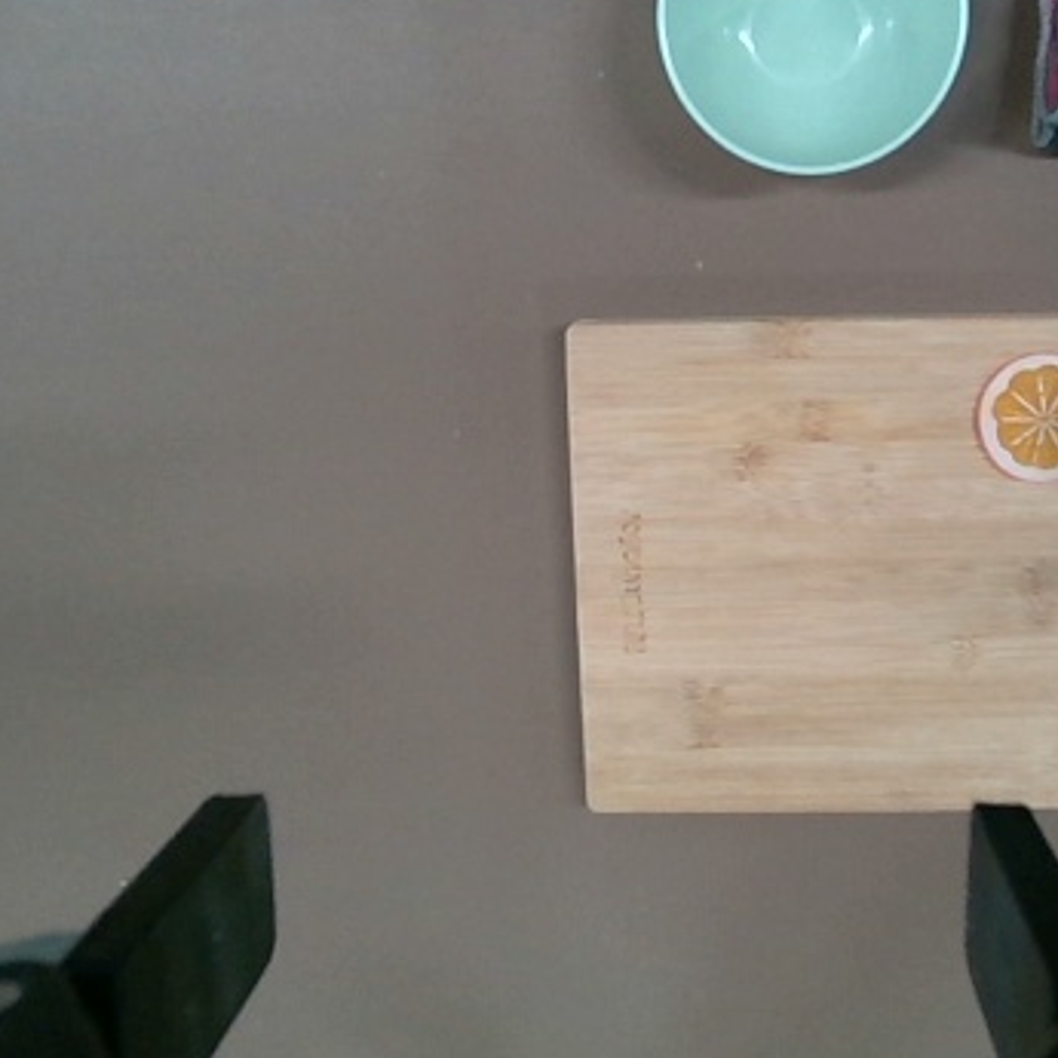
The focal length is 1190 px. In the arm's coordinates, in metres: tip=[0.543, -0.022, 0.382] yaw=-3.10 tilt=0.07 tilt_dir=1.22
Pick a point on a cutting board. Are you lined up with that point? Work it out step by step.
Cutting board: pixel (841, 617)
Spot straight below the gripper: (699, 384)
Error right in the picture ≈ 0.064 m
Error up in the picture ≈ -0.110 m
Picture right, in the arm's axes = (cos(yaw), sin(yaw)) = (cos(-3.10), sin(-3.10)) = (-0.999, -0.042)
Picture up, in the arm's axes = (-sin(yaw), cos(yaw)) = (0.042, -0.999)
Move = error right · picture right + error up · picture up = 0.064 · (-0.999, -0.042) + (-0.110) · (0.042, -0.999) = (-0.069, 0.107) m
Target = tip + move = (0.543, -0.022) + (-0.069, 0.107) = (0.474, 0.085) m
Distance to move = √((-0.069)² + 0.107²) = 0.127 m
Lined up (within 0.02 m)? 0.127 ≥ 0.02, so no
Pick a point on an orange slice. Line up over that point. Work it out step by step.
Orange slice: pixel (1041, 412)
Spot straight below the gripper: (699, 384)
Error right in the picture ≈ 0.152 m
Error up in the picture ≈ -0.012 m
Picture right, in the arm's axes = (cos(yaw), sin(yaw)) = (cos(-3.10), sin(-3.10)) = (-0.999, -0.042)
Picture up, in the arm's axes = (-sin(yaw), cos(yaw)) = (0.042, -0.999)
Move = error right · picture right + error up · picture up = 0.152 · (-0.999, -0.042) + (-0.012) · (0.042, -0.999) = (-0.152, 0.006) m
Target = tip + move = (0.543, -0.022) + (-0.152, 0.006) = (0.391, -0.016) m
Distance to move = √((-0.152)² + 0.006²) = 0.152 m
Lined up already (within 0.02 m)? 0.152 ≥ 0.02, so no
